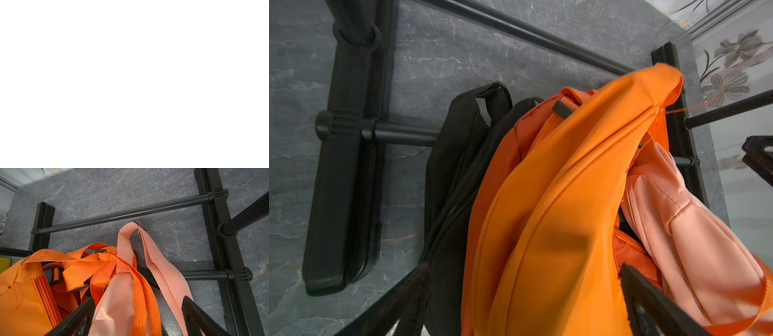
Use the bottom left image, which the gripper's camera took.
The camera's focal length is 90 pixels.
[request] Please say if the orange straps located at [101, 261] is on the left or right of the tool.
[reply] Going by the photo, left.
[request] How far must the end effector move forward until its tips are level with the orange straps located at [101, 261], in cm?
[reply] Close to 9.6 cm.
